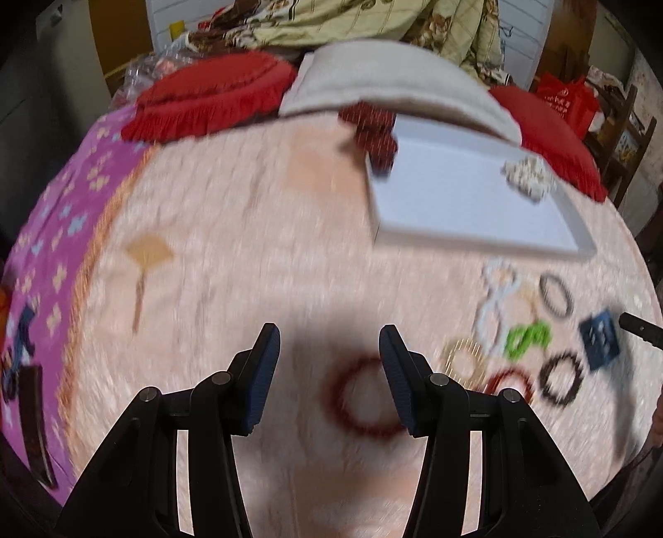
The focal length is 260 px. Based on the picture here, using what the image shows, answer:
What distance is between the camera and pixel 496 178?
29.4cm

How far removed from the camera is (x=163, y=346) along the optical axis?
16.9 centimetres

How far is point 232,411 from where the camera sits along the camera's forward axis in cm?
6.6

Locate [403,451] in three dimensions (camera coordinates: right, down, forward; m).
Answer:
(0.052, 0.124, 0.139)

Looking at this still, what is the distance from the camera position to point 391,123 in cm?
26.6

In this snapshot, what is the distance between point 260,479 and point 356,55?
21.59 inches

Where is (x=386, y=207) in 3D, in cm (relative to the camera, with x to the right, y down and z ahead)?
(5.9, -6.5, 24.9)

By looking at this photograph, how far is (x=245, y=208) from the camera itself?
0.797ft

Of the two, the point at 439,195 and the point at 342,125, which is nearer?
the point at 439,195

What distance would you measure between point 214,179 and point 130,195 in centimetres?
13.5

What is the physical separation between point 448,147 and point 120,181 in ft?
1.684

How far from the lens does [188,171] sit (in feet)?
0.912

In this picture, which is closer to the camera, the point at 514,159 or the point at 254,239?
the point at 254,239

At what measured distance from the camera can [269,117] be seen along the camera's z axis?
33.9 centimetres

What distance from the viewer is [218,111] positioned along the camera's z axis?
0.982ft

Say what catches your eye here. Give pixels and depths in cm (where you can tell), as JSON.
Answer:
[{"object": "grey pillow", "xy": [385, 83], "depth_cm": 30.6}, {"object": "grey bangle", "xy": [557, 296]}, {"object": "dark red bead bracelet", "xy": [365, 397]}, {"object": "white necklace", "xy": [497, 302]}, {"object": "black bracelet", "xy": [562, 379]}]

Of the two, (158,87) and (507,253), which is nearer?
(507,253)

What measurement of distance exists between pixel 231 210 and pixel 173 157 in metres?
0.174
